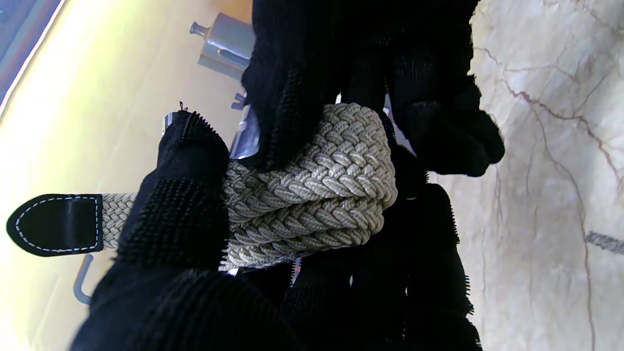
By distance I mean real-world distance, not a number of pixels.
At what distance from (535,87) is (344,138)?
291mm

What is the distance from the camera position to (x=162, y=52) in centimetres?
42.4

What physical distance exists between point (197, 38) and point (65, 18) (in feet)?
0.65

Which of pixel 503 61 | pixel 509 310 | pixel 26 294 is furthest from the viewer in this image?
pixel 26 294

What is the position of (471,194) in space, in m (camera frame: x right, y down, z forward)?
(0.196, 0.012, 0.313)

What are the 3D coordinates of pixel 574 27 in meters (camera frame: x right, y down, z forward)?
(0.243, -0.142, 0.234)

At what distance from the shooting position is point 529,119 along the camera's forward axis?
10.07 inches

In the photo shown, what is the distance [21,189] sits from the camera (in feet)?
1.21

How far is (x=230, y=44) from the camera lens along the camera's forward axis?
44.6 centimetres

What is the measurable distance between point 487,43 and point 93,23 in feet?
1.96

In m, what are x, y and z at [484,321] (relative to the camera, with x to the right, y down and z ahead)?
(0.159, 0.121, 0.235)

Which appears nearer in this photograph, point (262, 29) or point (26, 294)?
point (262, 29)

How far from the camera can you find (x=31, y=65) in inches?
15.34

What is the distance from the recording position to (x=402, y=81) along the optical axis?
0.428ft

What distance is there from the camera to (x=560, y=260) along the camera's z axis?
7.33 inches

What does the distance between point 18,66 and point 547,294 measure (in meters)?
0.68

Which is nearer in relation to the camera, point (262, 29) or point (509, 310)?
point (262, 29)

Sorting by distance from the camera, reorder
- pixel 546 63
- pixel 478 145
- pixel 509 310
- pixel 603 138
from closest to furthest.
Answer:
pixel 478 145
pixel 603 138
pixel 509 310
pixel 546 63

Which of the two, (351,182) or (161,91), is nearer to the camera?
(351,182)

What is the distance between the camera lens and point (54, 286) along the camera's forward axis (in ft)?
1.20

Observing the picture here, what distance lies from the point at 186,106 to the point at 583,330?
491mm

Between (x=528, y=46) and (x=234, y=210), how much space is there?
37.5 centimetres

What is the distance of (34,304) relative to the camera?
359 mm
